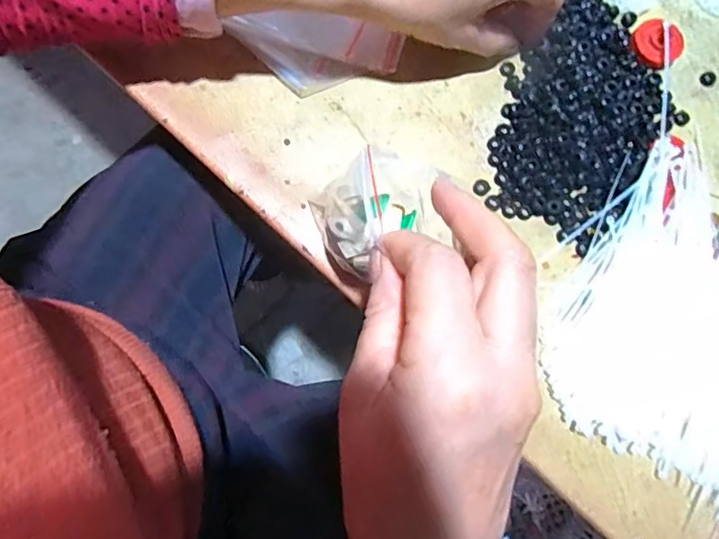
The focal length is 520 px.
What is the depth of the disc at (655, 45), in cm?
34.9
